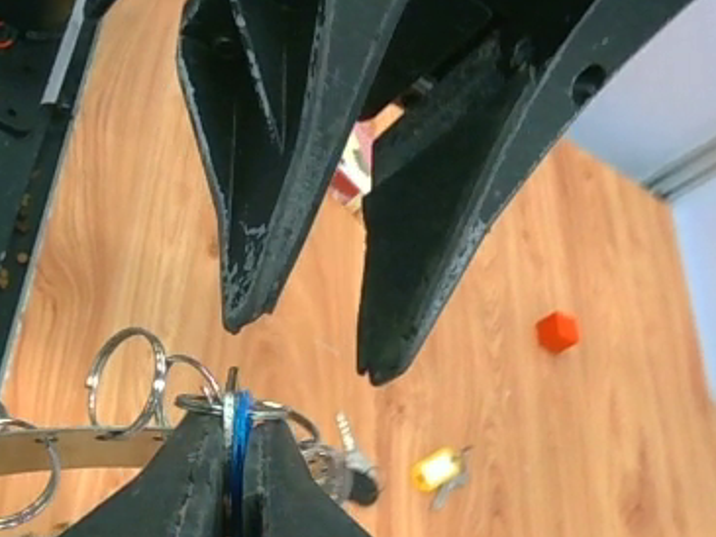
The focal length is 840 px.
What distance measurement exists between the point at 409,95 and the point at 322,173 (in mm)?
83

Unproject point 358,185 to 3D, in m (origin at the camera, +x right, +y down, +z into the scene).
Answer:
(-0.002, -0.064, 0.670)

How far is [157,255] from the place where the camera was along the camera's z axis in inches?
21.23

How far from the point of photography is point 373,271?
8.24 inches

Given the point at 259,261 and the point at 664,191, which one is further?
the point at 664,191

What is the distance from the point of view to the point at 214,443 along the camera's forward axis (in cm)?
12.5

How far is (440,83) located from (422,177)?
1.07 inches

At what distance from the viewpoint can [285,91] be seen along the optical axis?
0.185 meters

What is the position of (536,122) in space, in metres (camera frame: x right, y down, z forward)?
(0.038, -0.031, 0.190)

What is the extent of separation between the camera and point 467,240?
0.622 ft

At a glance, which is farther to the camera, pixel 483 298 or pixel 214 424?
pixel 483 298

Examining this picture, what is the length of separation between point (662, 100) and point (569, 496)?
0.516 m

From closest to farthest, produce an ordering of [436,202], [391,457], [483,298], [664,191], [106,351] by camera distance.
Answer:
[436,202] < [106,351] < [391,457] < [483,298] < [664,191]

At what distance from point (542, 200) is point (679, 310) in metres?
0.216

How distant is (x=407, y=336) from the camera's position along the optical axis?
0.190m

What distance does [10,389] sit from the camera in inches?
17.11

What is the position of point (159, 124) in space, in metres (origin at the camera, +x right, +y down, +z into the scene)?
(-0.141, -0.102, 0.594)

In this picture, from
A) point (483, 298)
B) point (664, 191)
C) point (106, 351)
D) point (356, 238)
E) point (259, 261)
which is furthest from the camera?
point (664, 191)

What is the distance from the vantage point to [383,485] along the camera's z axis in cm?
56.9

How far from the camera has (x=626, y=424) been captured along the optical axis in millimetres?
788

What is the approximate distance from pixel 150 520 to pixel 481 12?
15.2cm

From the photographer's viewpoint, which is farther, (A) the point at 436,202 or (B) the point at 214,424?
(A) the point at 436,202

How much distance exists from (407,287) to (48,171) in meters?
0.384
